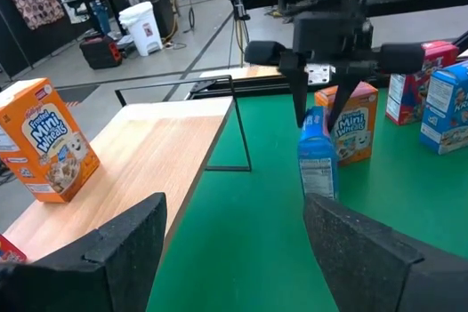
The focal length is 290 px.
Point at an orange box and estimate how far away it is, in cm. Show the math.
Pixel: (24, 124)
Endpoints: (0, 92), (83, 184)
Size in pixels = √((83 − 0)² + (184 − 92)²) = 124 px
Physical size ≈ 12.7 cm
Distance from the camera = focal length × physical size / size in pixels = 290 × 12.7 / 124 = 29.7 cm
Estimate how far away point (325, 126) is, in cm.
34.3
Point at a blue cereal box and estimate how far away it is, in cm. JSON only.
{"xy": [457, 113], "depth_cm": 38.8}
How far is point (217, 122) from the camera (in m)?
0.379
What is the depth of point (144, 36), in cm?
397.3
